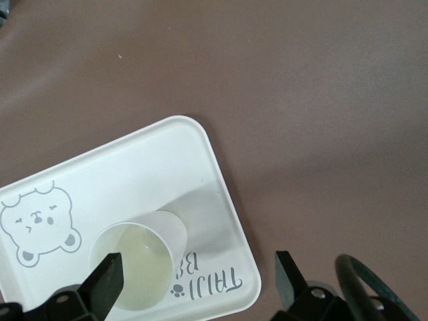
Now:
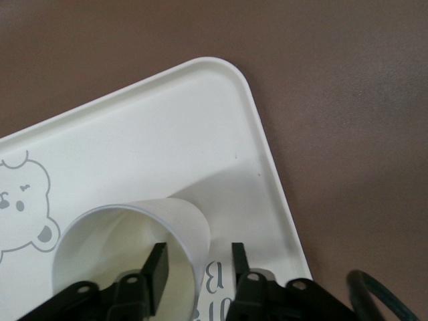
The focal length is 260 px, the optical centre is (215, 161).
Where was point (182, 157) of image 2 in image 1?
[165, 182]
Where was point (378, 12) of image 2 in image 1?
[290, 81]
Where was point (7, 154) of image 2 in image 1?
[38, 183]
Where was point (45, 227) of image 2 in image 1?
[70, 235]
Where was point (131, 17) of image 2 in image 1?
[124, 84]
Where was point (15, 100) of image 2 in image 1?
[41, 144]
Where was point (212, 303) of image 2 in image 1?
[191, 280]
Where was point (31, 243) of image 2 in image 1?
[60, 247]
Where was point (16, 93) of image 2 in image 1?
[42, 139]
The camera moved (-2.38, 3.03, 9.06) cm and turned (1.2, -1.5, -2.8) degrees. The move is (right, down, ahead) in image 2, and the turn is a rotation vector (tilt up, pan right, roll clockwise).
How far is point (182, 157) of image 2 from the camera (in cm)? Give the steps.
Same point in image 1: (165, 182)
Lens distortion: small
Without the rotation = (165, 182) rotated by (-1.2, 1.5, 2.8) degrees = (171, 185)
Parallax in y = 185 - 157 = 28 px
Pixels from centre = 185 - 161 = 24 px
Depth = (focal length * move down - pixels from centre * move ahead) / parallax = (260 * 3.03 - 24 * 9.06) / 28 = (787.8 - 217.44) / 28 = 570.36 / 28 = 20.4 cm
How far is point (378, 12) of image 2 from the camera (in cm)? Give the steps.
Same point in image 1: (290, 81)
Lens distortion: small
Without the rotation = (290, 81) rotated by (-1.2, 1.5, 2.8) degrees = (301, 90)
Parallax in y = 90 - 12 = 78 px
Pixels from centre = 90 - 161 = -71 px
Depth = (focal length * move down - pixels from centre * move ahead) / parallax = (260 * 3.03 - (-71) * 9.06) / 78 = (787.8 - (-643.26)) / 78 = 1431.06 / 78 = 18.3 cm
